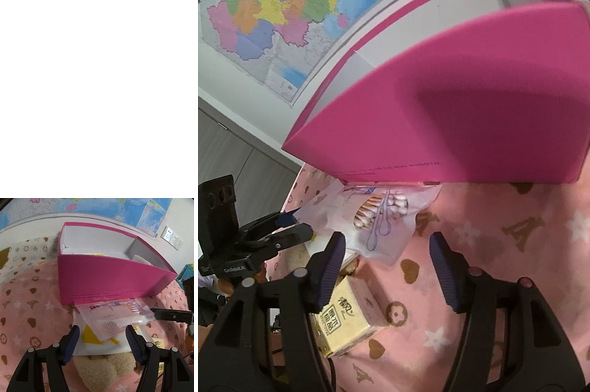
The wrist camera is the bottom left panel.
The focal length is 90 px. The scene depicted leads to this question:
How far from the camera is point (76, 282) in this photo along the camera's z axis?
4.75 inches

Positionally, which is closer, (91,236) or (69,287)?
(69,287)

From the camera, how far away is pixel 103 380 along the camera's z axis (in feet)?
0.23

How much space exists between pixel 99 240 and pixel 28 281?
0.27 m

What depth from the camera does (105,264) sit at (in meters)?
0.11

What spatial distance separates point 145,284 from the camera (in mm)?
174

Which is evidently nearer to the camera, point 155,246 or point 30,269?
point 30,269

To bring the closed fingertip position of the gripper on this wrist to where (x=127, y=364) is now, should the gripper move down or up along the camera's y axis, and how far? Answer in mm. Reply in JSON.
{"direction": "down", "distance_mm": 46}

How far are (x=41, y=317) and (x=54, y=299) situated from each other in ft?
0.14

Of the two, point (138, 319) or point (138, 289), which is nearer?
point (138, 319)

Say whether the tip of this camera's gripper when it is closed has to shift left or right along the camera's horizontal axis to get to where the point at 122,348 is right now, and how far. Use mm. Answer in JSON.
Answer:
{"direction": "right", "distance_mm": 26}

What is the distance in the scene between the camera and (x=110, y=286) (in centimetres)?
14.7

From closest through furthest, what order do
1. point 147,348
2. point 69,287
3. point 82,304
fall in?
point 147,348
point 69,287
point 82,304

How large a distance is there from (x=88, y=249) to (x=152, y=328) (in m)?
0.31

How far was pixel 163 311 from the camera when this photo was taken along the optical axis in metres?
0.15

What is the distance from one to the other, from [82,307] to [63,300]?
3.6 centimetres

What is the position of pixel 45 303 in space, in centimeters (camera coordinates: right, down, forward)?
(-9.5, 1.5, 15.2)

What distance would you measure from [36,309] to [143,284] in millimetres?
212

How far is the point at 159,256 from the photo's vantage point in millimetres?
228

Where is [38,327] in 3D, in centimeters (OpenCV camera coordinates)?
(-9.6, 5.1, 12.2)

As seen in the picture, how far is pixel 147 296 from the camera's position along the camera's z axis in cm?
23.1

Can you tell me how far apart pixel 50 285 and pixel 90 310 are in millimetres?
106

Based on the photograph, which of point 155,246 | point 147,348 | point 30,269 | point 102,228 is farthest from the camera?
point 155,246

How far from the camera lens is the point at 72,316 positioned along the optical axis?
151 millimetres

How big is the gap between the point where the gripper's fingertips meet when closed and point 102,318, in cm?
1.4

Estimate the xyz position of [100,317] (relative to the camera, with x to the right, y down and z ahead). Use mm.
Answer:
(5, 34, 139)

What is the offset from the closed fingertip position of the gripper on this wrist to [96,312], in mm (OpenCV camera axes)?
(-8, -17, 21)
